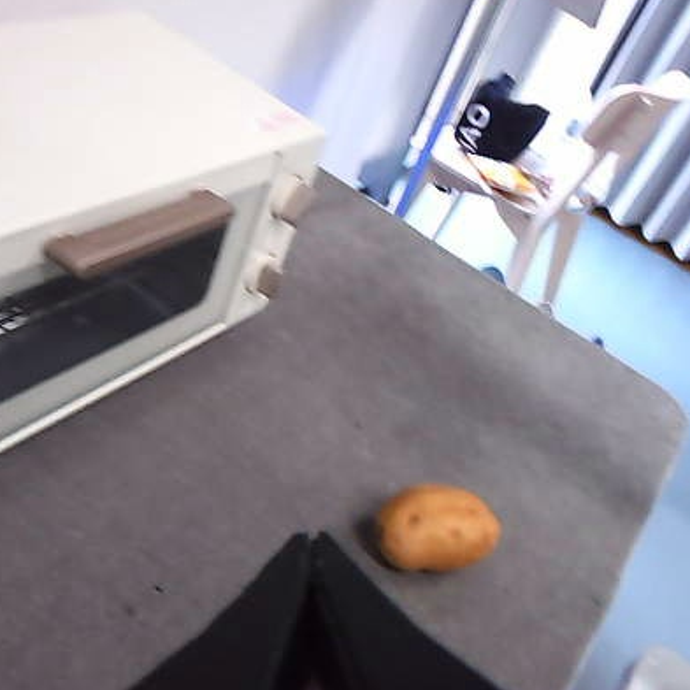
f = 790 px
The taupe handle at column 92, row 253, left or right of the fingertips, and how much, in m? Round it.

left by 0.12 metres

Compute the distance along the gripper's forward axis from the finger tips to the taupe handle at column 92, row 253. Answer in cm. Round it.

~32 centimetres

